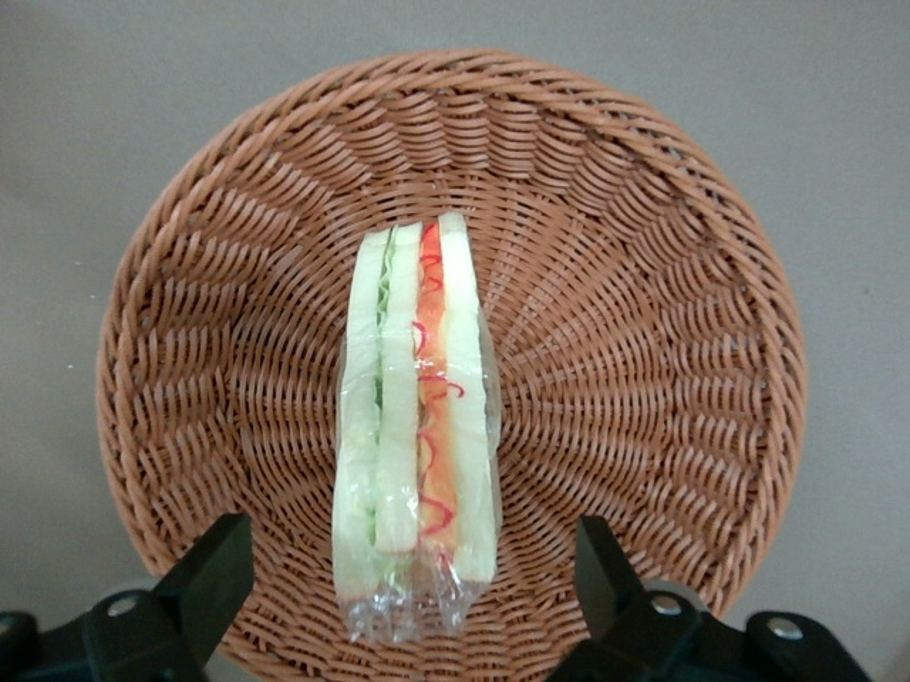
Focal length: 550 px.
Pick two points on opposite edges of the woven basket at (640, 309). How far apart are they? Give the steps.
Physical size ≈ 28.7 cm
Opposite edges: (98, 365), (804, 365)
Apparent size = 804 - 98 = 706 px
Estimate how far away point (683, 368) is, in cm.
26.4
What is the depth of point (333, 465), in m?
0.273
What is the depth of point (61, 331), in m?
0.276
